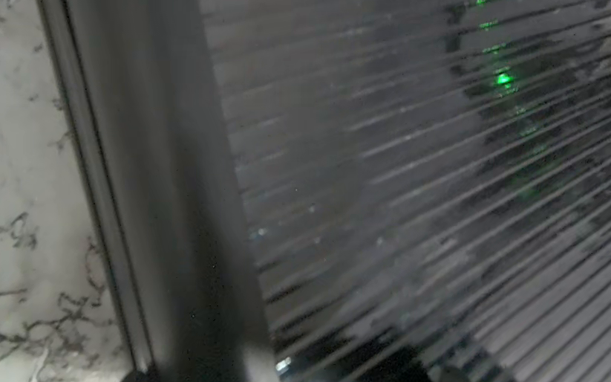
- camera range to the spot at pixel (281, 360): 0.08 metres.
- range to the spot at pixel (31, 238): 0.11 metres.
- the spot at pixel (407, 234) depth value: 0.09 metres.
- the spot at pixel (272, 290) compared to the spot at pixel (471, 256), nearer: The spot at pixel (272, 290).
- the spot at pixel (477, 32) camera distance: 0.10 metres.
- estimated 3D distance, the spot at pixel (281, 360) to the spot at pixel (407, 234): 0.03 metres.
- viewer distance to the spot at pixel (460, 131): 0.10 metres.
